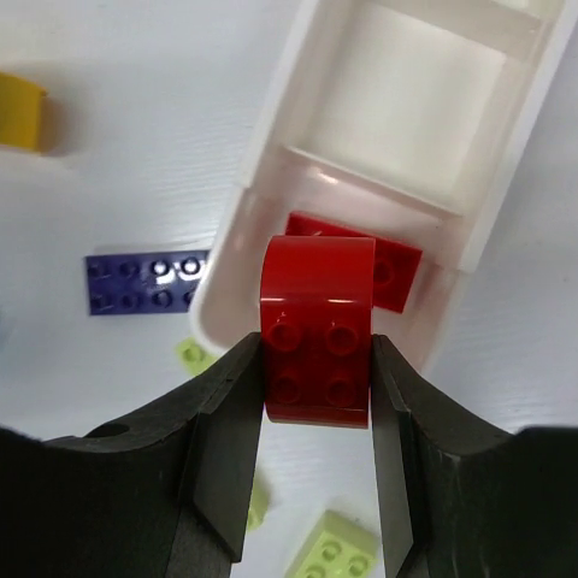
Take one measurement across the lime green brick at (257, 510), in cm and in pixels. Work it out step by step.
Actual size ≈ 2.3 cm
Endpoints: (255, 528), (262, 484)
Size in the image = √((262 − 255)² + (528 − 484)²) = 45 px
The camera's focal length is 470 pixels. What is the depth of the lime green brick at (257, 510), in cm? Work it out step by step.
Distance = focal length × actual size / size in the image = 470 × 2.3 / 45 = 24.0 cm
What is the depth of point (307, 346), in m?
0.13
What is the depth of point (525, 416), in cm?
25.0
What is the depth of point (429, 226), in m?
0.24
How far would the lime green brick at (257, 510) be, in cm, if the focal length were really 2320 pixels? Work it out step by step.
Distance = focal length × actual size / size in the image = 2320 × 2.3 / 45 = 118.6 cm
